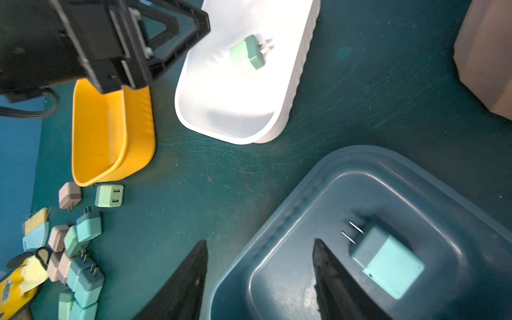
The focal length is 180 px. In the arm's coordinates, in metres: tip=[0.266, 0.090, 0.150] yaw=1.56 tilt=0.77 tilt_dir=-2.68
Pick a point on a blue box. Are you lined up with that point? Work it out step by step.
Blue box: pixel (304, 256)
Where the gripper would land if lowered vertically: (306, 220)
Gap right in the image ≈ -0.005 m
Gap up in the image ≈ -0.039 m
Image right, in the arm's axes = (cos(yaw), sin(yaw)) = (cos(1.56), sin(1.56)) = (0.011, 1.000)
Image up, in the arm's axes = (-sin(yaw), cos(yaw)) = (-1.000, 0.011)
Move = gap right × image right + gap up × image up = -0.005 × (0.011, 1.000) + (-0.039) × (-1.000, 0.011) = (0.039, -0.005) m
New position = tip + move = (0.266, 0.090) + (0.039, -0.005) = (0.305, 0.085) m
Distance to move = √(0.039² + (-0.005)²) = 0.039 m
Lined up (within 0.02 m)? 0.039 ≥ 0.02, so no
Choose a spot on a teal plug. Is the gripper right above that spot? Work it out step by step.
Teal plug: pixel (388, 266)
Where the gripper would land if lowered vertically: (306, 220)
Gap right in the image ≈ 0.074 m
Gap up in the image ≈ -0.029 m
Image right, in the arm's axes = (cos(yaw), sin(yaw)) = (cos(1.56), sin(1.56)) = (0.011, 1.000)
Image up, in the arm's axes = (-sin(yaw), cos(yaw)) = (-1.000, 0.011)
Move = gap right × image right + gap up × image up = 0.074 × (0.011, 1.000) + (-0.029) × (-1.000, 0.011) = (0.030, 0.074) m
New position = tip + move = (0.266, 0.090) + (0.030, 0.074) = (0.296, 0.164) m
Distance to move = √(0.030² + 0.074²) = 0.080 m
Lined up (within 0.02 m)? 0.080 ≥ 0.02, so no
